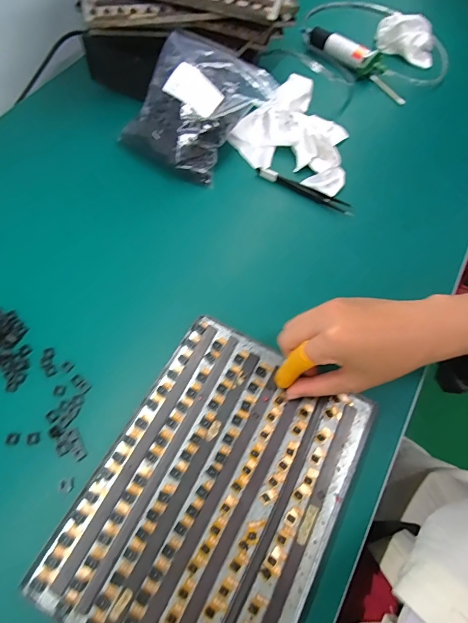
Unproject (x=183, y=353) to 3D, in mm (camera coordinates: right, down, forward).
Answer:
(-47, 39, 345)

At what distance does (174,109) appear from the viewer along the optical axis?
16.25 inches

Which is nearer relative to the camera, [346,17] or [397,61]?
[397,61]

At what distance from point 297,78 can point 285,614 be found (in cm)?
60.5

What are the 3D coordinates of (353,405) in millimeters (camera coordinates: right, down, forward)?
(106, 83, 328)

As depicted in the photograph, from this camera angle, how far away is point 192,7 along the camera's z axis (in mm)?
427

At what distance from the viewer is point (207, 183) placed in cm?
44.0

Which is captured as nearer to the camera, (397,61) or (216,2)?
(216,2)

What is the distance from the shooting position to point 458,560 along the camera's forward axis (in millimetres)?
203

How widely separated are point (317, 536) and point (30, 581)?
0.686 ft

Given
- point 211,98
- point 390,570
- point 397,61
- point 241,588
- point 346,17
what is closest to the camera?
point 241,588

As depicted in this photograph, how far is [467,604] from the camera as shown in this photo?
7.24 inches

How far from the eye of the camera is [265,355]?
34.7 centimetres

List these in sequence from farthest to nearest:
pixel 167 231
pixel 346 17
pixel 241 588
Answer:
pixel 346 17
pixel 167 231
pixel 241 588

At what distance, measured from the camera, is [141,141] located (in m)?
0.44

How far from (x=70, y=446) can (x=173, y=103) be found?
0.37m

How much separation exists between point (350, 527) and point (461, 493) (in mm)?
112

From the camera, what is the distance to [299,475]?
30.3 centimetres

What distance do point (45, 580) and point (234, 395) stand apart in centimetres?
19.1

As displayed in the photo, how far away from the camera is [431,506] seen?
330mm

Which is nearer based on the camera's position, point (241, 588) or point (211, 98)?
point (241, 588)

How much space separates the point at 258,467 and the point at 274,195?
1.019 ft

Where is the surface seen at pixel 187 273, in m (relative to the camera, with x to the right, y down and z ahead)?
(-0.065, -0.054, 0.521)
